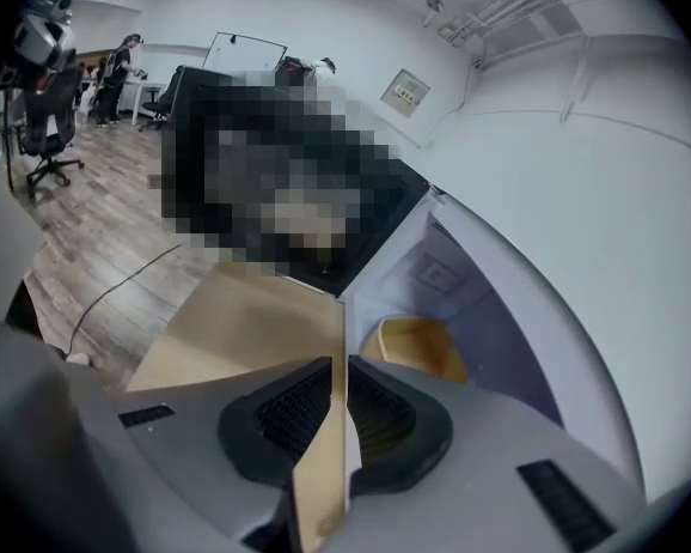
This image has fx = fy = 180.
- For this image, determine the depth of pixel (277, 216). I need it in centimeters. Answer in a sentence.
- The distance between the lens and pixel (277, 216) is 23.7 centimeters.
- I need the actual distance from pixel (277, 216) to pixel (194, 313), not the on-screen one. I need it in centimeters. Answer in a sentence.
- The actual distance between pixel (277, 216) and pixel (194, 313) is close to 17.1 centimeters.
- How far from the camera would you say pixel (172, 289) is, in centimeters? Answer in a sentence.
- The photo places pixel (172, 289) at a depth of 76.2 centimeters.
